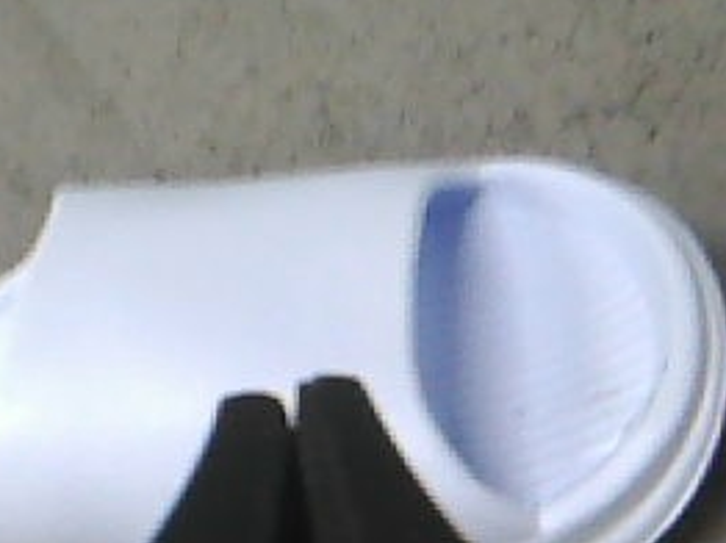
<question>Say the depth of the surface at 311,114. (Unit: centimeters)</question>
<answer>It's about 35.1 centimeters away.</answer>
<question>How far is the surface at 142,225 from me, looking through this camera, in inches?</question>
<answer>It's roughly 10.3 inches from the lens.</answer>
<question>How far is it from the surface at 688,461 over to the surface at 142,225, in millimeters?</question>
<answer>It comes to 110 millimeters.</answer>
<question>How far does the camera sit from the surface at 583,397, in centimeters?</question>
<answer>About 23.5 centimeters from the camera.</answer>
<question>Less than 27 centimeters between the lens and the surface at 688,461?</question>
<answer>yes</answer>
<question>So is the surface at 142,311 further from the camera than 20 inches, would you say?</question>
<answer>no</answer>
